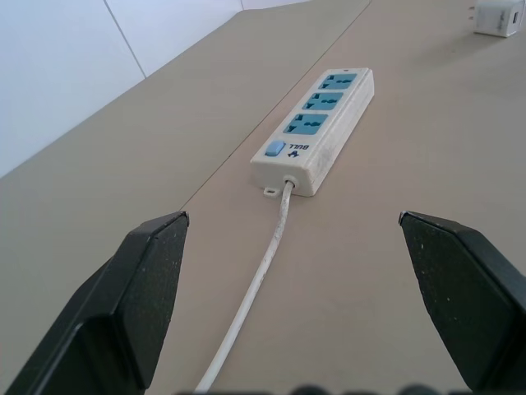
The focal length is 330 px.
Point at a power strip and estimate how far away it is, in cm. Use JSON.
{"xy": [300, 152], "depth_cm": 26.0}
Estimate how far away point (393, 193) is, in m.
0.245
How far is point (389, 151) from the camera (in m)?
0.280
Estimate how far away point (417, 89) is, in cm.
33.7
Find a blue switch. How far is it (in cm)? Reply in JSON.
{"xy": [276, 146], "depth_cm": 27.2}
